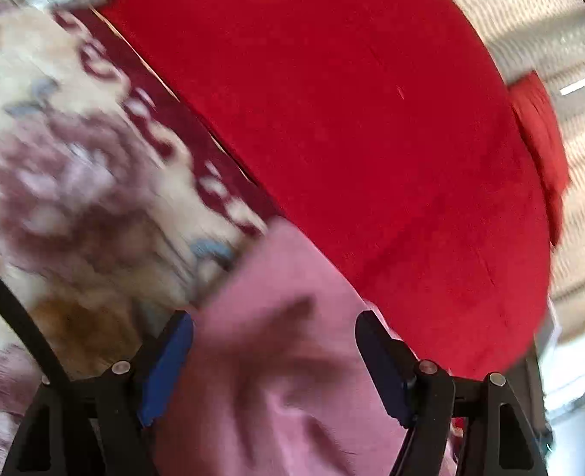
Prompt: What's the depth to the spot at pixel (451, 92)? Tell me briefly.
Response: Roughly 32.2 cm.

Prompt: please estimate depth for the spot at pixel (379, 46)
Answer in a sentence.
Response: It's about 29.0 cm away.

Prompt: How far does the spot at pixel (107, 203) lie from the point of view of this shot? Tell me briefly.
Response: Depth: 13.1 cm.

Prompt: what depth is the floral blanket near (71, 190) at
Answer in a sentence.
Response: That's 11.3 cm.

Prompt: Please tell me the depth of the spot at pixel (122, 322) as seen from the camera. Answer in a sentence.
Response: The camera is 11.0 cm from the spot at pixel (122, 322).

